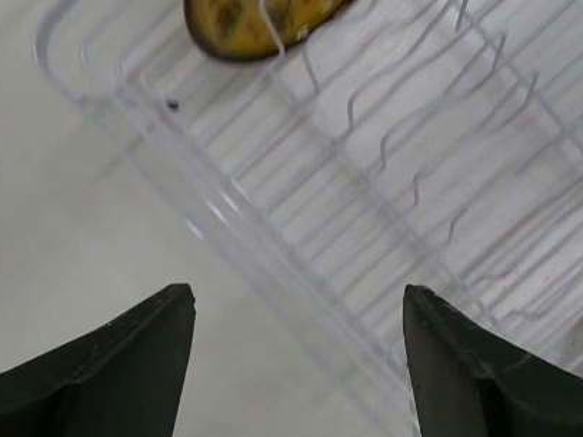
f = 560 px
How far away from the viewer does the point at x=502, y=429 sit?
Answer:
The camera sees the point at x=502, y=429 at a depth of 6.8 cm.
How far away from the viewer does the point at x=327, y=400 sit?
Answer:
The camera sees the point at x=327, y=400 at a depth of 37.2 cm.
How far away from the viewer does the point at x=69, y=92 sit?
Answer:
The camera sees the point at x=69, y=92 at a depth of 36.6 cm.
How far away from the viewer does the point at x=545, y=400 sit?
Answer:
The camera sees the point at x=545, y=400 at a depth of 6.9 cm.
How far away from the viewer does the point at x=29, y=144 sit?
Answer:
The camera sees the point at x=29, y=144 at a depth of 37.0 cm.
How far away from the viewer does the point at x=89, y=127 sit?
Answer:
The camera sees the point at x=89, y=127 at a depth of 36.7 cm.
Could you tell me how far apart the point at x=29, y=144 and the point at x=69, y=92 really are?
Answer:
The segment joining the point at x=29, y=144 and the point at x=69, y=92 has a length of 4.3 cm.
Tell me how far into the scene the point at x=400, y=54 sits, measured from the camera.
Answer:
The estimated depth of the point at x=400, y=54 from the camera is 35.3 cm.
